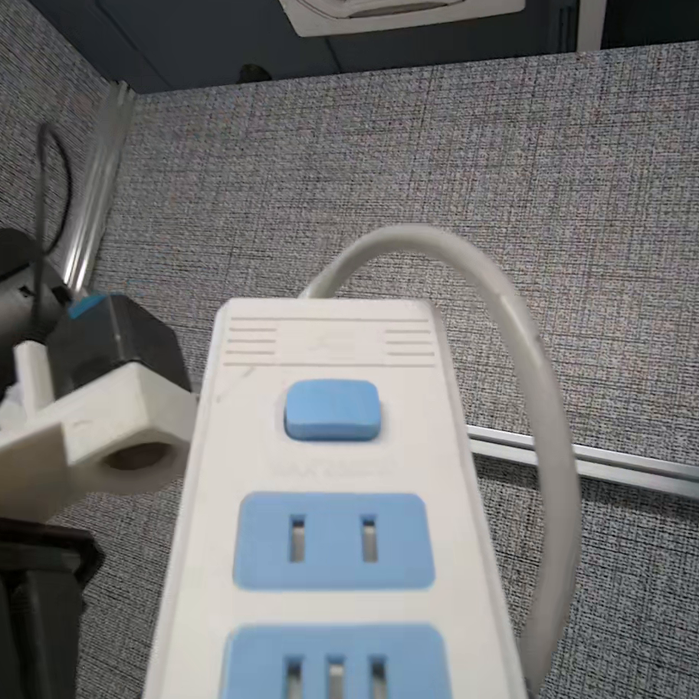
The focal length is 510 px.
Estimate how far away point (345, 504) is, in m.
0.096
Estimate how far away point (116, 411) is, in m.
0.127
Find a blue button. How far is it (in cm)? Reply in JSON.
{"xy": [332, 409], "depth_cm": 10.4}
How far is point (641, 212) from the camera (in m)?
0.581
